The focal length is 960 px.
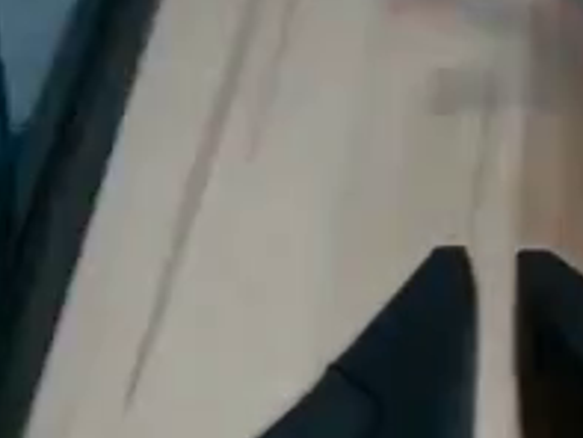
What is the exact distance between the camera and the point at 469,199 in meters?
0.22

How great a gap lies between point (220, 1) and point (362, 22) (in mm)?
37

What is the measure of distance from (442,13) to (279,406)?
11.2cm

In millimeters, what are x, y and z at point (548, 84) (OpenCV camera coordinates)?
(67, -35, 240)

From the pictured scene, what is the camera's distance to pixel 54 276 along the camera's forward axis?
0.692 ft

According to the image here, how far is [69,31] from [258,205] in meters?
0.07

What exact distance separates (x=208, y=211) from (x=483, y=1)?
0.312 ft

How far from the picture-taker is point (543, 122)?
0.23m

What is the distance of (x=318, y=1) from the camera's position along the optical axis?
0.814ft

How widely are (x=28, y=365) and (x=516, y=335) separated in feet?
0.42

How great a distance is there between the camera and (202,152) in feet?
0.74

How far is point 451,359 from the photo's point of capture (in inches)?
2.97

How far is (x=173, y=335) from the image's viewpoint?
0.677 ft

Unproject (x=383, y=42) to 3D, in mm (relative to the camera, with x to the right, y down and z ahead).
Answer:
(24, -45, 243)

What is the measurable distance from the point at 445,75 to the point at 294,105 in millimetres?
40

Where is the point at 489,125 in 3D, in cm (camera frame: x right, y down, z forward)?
(5.0, -2.3, 23.3)

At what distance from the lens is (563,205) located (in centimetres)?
22.4

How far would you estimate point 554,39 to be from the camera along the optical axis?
0.808 ft
